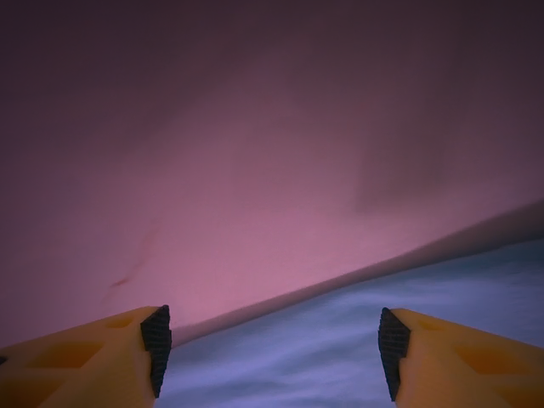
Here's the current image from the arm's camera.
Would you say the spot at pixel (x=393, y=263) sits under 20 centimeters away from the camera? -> yes
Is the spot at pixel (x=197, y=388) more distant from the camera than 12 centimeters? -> yes
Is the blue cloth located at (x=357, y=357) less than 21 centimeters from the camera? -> yes
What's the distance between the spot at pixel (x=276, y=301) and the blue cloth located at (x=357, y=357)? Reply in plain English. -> Around 4.2 centimeters, point to point.
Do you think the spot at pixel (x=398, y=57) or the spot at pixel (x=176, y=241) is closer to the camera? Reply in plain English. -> It's the spot at pixel (x=398, y=57).
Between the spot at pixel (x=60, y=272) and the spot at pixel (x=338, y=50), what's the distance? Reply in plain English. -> They're about 15.7 centimeters apart.
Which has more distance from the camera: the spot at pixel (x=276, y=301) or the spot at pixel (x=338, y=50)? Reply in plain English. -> The spot at pixel (x=276, y=301) is the farther one.
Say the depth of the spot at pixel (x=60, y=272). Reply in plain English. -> It's 16.0 centimeters away.
